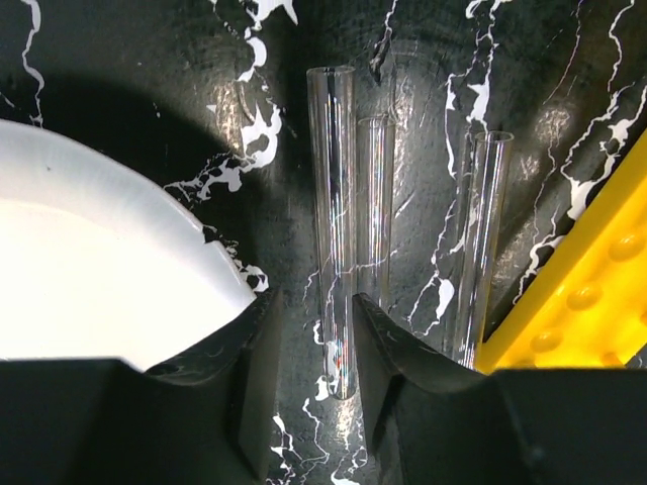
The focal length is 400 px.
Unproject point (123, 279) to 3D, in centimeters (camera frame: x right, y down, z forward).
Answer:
(-9.2, 1.5, 17.9)

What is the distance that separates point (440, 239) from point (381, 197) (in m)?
0.039

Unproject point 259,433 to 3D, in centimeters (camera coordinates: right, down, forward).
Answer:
(-1.6, 4.7, 9.8)

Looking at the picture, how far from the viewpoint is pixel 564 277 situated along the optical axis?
0.192m

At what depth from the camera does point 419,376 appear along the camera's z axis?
0.069 m

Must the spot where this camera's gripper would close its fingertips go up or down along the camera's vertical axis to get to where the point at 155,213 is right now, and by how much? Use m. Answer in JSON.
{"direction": "up", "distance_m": 0.031}

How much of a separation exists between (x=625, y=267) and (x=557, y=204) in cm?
4.6

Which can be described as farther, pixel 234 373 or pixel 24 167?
pixel 24 167

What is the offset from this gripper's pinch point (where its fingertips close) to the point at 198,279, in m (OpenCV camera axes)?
(-0.048, -0.006, 0.005)

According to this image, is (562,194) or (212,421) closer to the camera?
(212,421)

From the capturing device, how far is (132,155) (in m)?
0.167

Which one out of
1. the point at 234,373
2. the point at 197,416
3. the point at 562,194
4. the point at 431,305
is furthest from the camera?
the point at 431,305

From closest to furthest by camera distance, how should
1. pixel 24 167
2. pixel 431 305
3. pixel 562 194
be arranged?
pixel 24 167
pixel 562 194
pixel 431 305

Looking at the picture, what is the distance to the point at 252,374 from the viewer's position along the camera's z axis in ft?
0.276

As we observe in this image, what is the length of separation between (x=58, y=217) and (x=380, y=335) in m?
0.143

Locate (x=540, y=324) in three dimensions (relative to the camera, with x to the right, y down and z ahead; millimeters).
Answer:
(113, 41, 206)

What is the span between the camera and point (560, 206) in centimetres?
18.6

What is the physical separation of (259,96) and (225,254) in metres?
0.065

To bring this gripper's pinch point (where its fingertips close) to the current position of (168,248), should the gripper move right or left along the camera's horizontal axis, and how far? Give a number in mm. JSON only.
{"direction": "left", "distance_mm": 57}

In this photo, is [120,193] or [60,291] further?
[60,291]

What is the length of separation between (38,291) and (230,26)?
0.149 metres

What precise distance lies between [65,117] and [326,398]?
0.206 metres

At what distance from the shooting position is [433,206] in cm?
18.5

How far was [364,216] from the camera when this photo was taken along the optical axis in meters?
0.185

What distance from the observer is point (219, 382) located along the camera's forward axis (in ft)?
0.204

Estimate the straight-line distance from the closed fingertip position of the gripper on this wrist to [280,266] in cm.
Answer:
5.4

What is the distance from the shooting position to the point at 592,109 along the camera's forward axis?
16.4 cm
